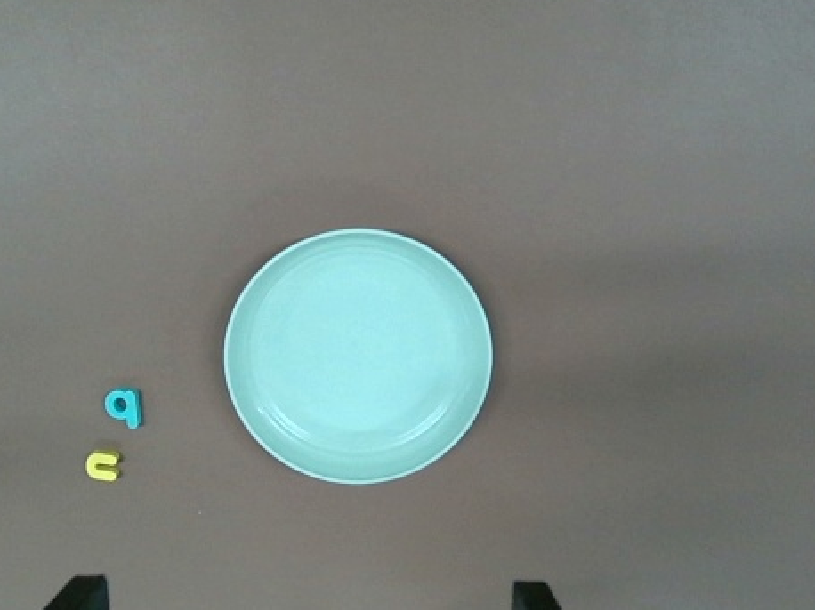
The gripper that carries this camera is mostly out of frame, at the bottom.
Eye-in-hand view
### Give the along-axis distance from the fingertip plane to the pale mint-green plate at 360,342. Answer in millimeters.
368

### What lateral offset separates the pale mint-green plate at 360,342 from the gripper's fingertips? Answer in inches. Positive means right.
0.5

